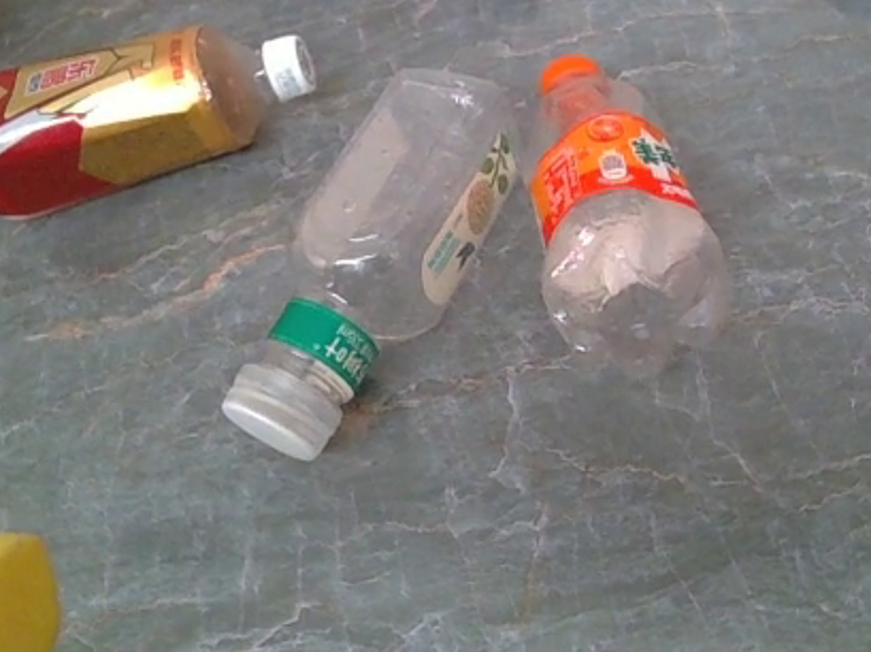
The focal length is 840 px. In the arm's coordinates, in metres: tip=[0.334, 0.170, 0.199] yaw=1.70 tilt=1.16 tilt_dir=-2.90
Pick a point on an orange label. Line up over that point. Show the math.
Orange label: at (612, 150)
Going straight down, the gripper lands: below the picture
Offset right in the picture ≈ 0.022 m
Offset up in the picture ≈ 0.190 m
Picture right, in the arm's axes = (cos(yaw), sin(yaw)) = (cos(1.70), sin(1.70)) = (-0.129, 0.992)
Picture up, in the arm's axes = (-sin(yaw), cos(yaw)) = (-0.992, -0.129)
Move = offset right × picture right + offset up × picture up = 0.022 × (-0.129, 0.992) + 0.190 × (-0.992, -0.129) = (-0.191, -0.003) m
New position = tip + move = (0.334, 0.170) + (-0.191, -0.003) = (0.143, 0.167) m
Distance to move = √((-0.191)² + (-0.003)²) = 0.191 m
Lined up already (within 0.02 m)? 0.191 ≥ 0.02, so no
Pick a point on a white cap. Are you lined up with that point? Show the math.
White cap: at (275, 405)
Going straight down, the gripper lands: below the picture
Offset right in the picture ≈ -0.105 m
Offset up in the picture ≈ 0.113 m
Picture right, in the arm's axes = (cos(yaw), sin(yaw)) = (cos(1.70), sin(1.70)) = (-0.129, 0.992)
Picture up, in the arm's axes = (-sin(yaw), cos(yaw)) = (-0.992, -0.129)
Move = offset right × picture right + offset up × picture up = -0.105 × (-0.129, 0.992) + 0.113 × (-0.992, -0.129) = (-0.099, -0.119) m
New position = tip + move = (0.334, 0.170) + (-0.099, -0.119) = (0.235, 0.051) m
Distance to move = √((-0.099)² + (-0.119)²) = 0.155 m
Lined up (within 0.02 m)? 0.155 ≥ 0.02, so no
